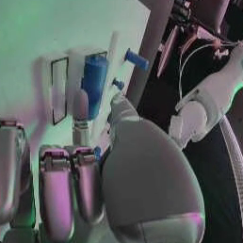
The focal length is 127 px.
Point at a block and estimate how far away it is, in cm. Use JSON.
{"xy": [94, 82], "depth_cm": 12.2}
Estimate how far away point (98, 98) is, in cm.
13.6
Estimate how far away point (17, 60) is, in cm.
7.2
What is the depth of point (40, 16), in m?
0.071
